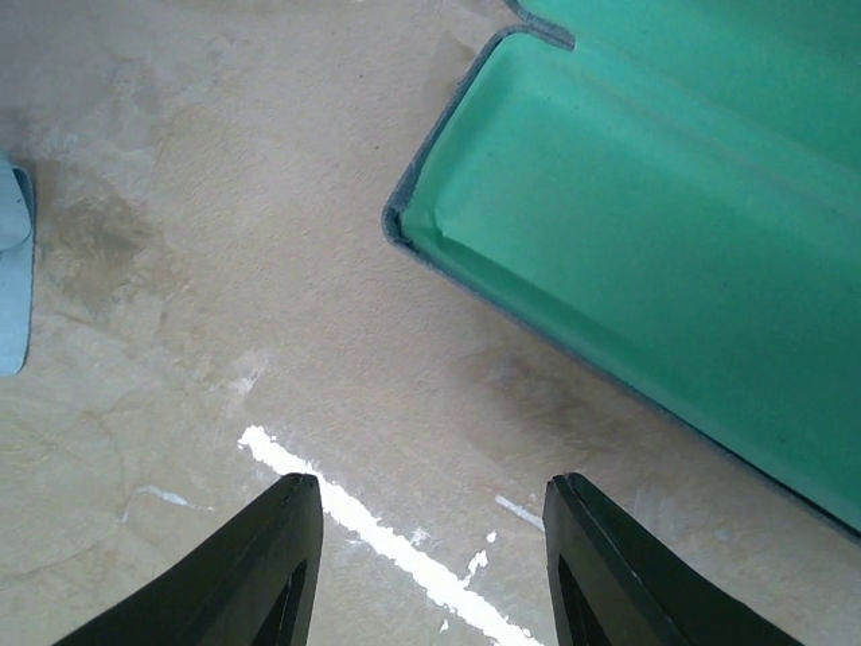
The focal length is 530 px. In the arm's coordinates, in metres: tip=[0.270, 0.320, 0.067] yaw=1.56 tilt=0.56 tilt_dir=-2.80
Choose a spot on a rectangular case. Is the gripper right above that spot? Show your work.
Rectangular case: pixel (635, 175)
Spot straight below the gripper: (476, 449)
Gap right in the image ≈ 0.043 m
Gap up in the image ≈ 0.074 m
Image right, in the arm's axes = (cos(yaw), sin(yaw)) = (cos(1.56), sin(1.56)) = (0.011, 1.000)
Image up, in the arm's axes = (-sin(yaw), cos(yaw)) = (-1.000, 0.011)
Move = gap right * image right + gap up * image up = 0.043 * (0.011, 1.000) + 0.074 * (-1.000, 0.011) = (-0.074, 0.044) m
Goal = tip + move = (0.270, 0.320) + (-0.074, 0.044) = (0.196, 0.364) m
Length of the move = sqrt((-0.074)^2 + 0.044^2) = 0.086 m
Lined up (within 0.02 m)? 0.086 >= 0.02, so no
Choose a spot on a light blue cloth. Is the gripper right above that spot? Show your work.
Light blue cloth: pixel (16, 187)
Spot straight below the gripper: (476, 449)
Gap right in the image ≈ -0.165 m
Gap up in the image ≈ 0.085 m
Image right, in the arm's axes = (cos(yaw), sin(yaw)) = (cos(1.56), sin(1.56)) = (0.011, 1.000)
Image up, in the arm's axes = (-sin(yaw), cos(yaw)) = (-1.000, 0.011)
Move = gap right * image right + gap up * image up = -0.165 * (0.011, 1.000) + 0.085 * (-1.000, 0.011) = (-0.087, -0.164) m
Goal = tip + move = (0.270, 0.320) + (-0.087, -0.164) = (0.183, 0.156) m
Length of the move = sqrt((-0.087)^2 + (-0.164)^2) = 0.186 m
Lined up (within 0.02 m)? 0.186 >= 0.02, so no
